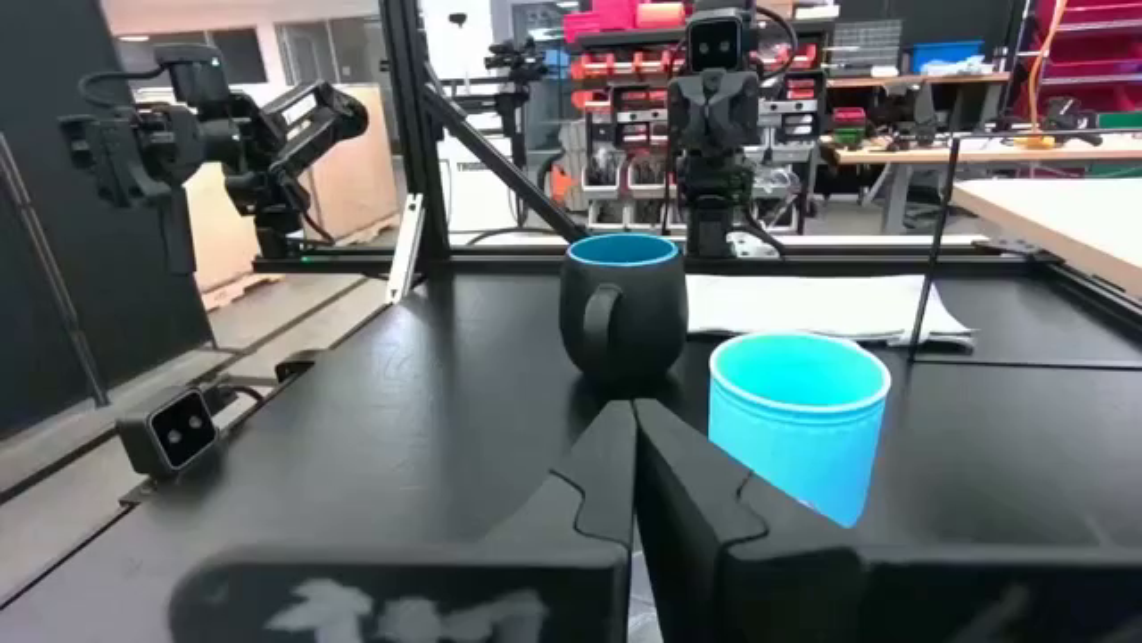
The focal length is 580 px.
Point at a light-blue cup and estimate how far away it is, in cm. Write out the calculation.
Position in the image: (800, 420)
Opposite edges: (708, 403), (879, 440)
Size in pixels = √((879 − 708)² + (440 − 403)²) = 175 px
Physical size ≈ 8.2 cm
Depth = focal length × physical size ÷ size in pixels = 580 × 8.2 ÷ 175 = 27.2 cm
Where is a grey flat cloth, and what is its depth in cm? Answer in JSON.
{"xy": [821, 308], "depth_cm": 57.5}
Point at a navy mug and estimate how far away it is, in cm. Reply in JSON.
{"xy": [625, 306], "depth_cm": 42.2}
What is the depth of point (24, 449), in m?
2.072
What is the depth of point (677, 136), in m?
0.519
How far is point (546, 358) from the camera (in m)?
0.529
